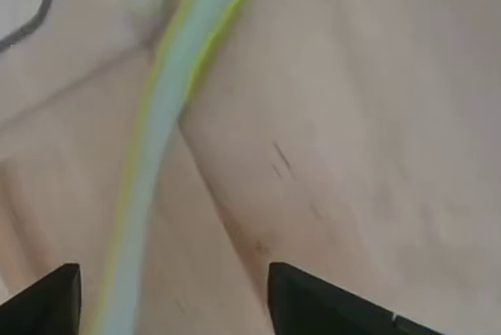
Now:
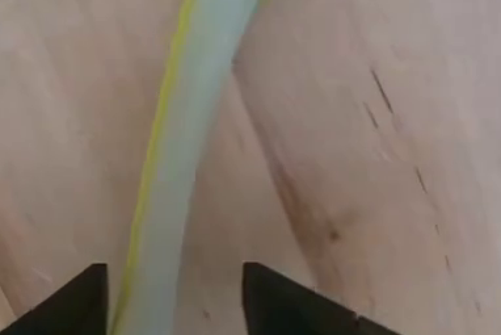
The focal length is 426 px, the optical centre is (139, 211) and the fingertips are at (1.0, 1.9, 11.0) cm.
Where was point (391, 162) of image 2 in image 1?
[294, 200]
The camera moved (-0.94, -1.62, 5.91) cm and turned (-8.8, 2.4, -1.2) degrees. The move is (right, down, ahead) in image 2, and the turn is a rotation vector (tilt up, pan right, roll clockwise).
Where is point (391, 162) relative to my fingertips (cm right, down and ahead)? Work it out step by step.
Match in image 1: (294, 200)
Lens distortion: small
With the camera's turn undone = (294, 200) rotated by (8.8, -2.4, 1.2) degrees = (277, 137)
Disparity in x = 277 − 391 = -114 px
Pixels from centre = 277 − 139 = 138 px
Depth = (focal length × move right − pixels from centre × move ahead) / disparity = (426 × (-0.94) − 138 × 5.91) / (-114) = (-400.44 − 815.58) / (-114) = -1216.02 / (-114) = 10.7 cm
Right of the camera = (x − centre x) × depth / focal length = (391 − 139) × 10.7 / 426 = 6.3 cm
Down from the camera = (y − centre y) × depth / focal length = (162 − 211) × 10.7 / 426 = -1.2 cm
Offset = (right, down, depth) − fingertips = (6.3, -1.2, 10.7) − (1.0, 1.9, 11.0) = (5.3, -3.1, -0.3) cm
Between the fingers? no
